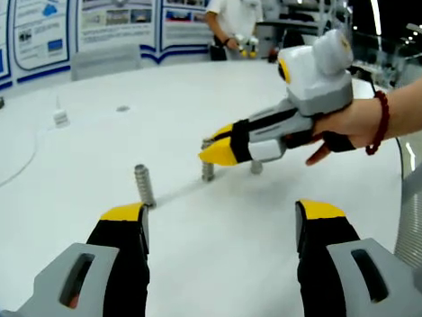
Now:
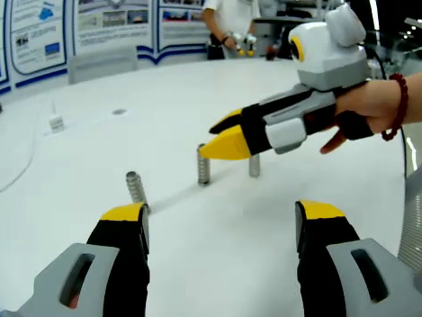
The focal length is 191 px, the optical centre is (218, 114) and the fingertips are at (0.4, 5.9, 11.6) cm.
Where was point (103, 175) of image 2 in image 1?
[106, 172]
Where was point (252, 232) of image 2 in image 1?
[253, 228]
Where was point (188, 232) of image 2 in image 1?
[191, 226]
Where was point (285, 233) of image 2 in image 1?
[285, 229]
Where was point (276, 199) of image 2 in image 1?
[276, 197]
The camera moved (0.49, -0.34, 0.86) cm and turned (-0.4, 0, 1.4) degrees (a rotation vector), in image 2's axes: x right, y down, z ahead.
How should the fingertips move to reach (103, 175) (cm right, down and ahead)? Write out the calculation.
In image 1: (106, 172)
Lens distortion: too large to triangulate
Estimated depth ≈ 23.4 cm
Right of the camera ≈ -16.8 cm
Down from the camera ≈ 8.9 cm
Offset = (right, down, depth) - fingertips = (-16.8, 8.9, 23.4) - (0.4, 5.9, 11.6) = (-17.2, 3.0, 11.8) cm
Would the fingertips close on that exact spot? no
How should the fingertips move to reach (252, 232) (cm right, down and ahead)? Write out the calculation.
In image 1: (253, 228)
Lens distortion: too large to triangulate
Estimated depth ≈ 16.8 cm
Right of the camera ≈ 3.5 cm
Down from the camera ≈ 12.2 cm
Offset = (right, down, depth) - fingertips = (3.5, 12.2, 16.8) - (0.4, 5.9, 11.6) = (3.1, 6.3, 5.2) cm
Would the fingertips close on that exact spot? no
